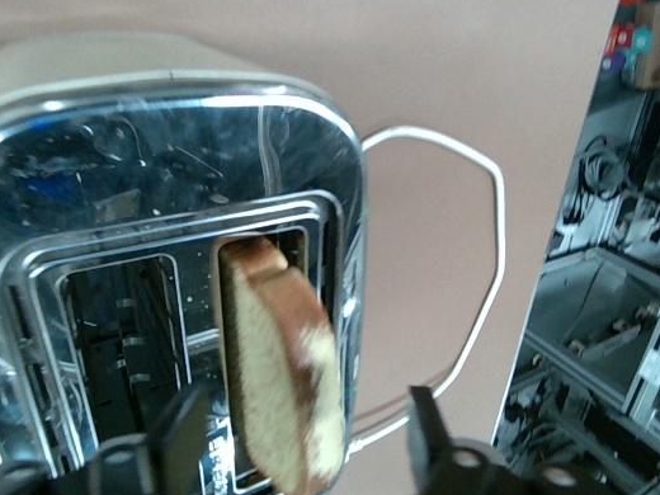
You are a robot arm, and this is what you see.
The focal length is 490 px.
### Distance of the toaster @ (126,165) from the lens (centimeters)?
14.9

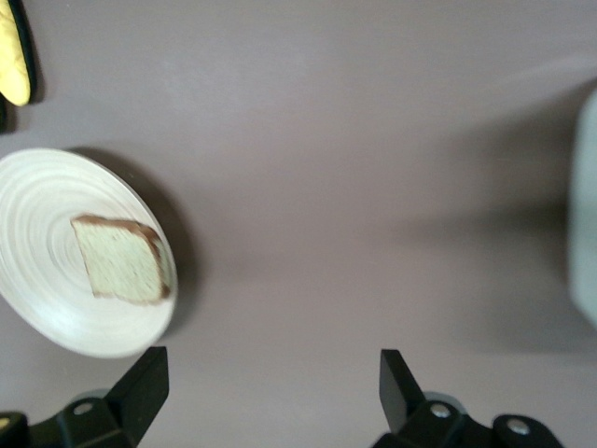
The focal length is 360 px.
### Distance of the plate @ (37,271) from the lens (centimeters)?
51.9

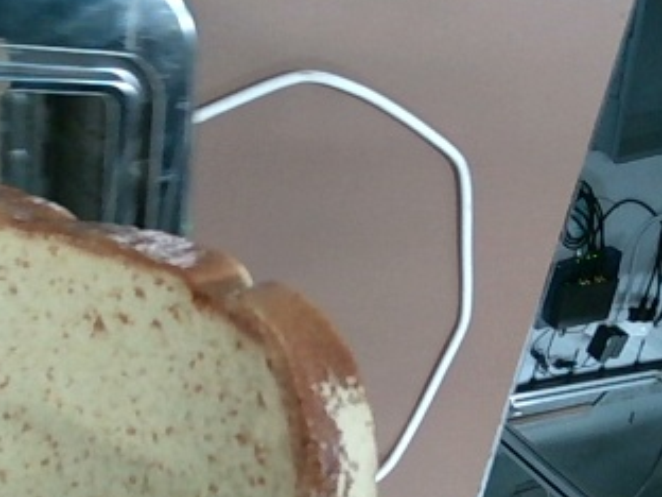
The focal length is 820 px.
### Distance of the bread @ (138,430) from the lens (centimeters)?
16.4

